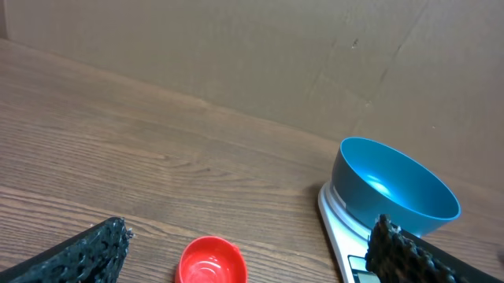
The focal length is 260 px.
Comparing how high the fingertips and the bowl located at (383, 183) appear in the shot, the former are lower.
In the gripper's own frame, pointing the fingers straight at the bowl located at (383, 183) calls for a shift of 8.6in right and 7.0in down.
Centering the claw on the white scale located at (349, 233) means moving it 5.0in right and 7.2in down.
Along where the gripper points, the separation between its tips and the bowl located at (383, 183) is 11.1in.
